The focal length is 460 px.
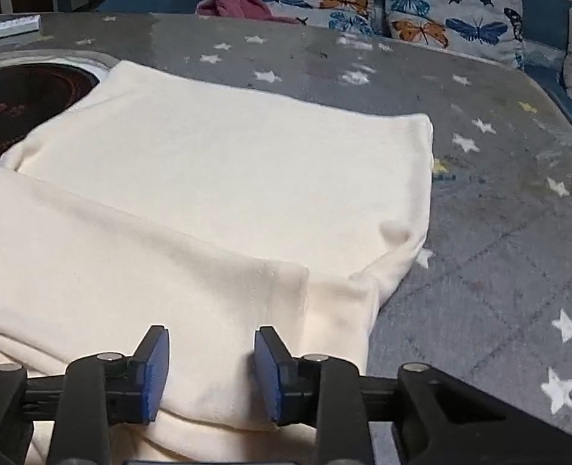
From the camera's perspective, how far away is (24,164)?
268mm

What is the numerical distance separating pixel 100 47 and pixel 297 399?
0.50 metres

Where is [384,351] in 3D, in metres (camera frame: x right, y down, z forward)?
(0.045, 0.052, 0.196)

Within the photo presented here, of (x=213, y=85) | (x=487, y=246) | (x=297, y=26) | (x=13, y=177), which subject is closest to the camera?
(x=13, y=177)

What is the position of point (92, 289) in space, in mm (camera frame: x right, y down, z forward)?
(-83, 25, 183)

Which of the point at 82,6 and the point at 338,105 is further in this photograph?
the point at 82,6

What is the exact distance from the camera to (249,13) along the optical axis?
57.01 inches

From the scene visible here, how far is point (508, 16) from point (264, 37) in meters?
1.52

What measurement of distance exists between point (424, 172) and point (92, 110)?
0.822 feet

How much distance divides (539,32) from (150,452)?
2096 millimetres

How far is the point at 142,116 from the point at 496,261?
0.874ft

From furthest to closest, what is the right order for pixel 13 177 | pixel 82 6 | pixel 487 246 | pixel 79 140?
pixel 82 6, pixel 79 140, pixel 487 246, pixel 13 177

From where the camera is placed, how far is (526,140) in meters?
0.38

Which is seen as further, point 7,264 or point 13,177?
point 13,177

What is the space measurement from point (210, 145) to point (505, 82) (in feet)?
1.35

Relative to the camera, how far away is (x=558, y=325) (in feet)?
0.70

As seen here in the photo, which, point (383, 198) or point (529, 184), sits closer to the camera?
point (383, 198)

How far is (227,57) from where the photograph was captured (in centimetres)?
45.8

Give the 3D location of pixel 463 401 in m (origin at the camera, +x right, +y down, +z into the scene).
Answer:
(0.034, 0.031, 0.077)

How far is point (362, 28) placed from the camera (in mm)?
1548

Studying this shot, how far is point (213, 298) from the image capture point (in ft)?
0.62

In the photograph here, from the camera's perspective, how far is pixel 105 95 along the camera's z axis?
0.35 m

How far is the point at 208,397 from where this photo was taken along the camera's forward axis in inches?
5.96
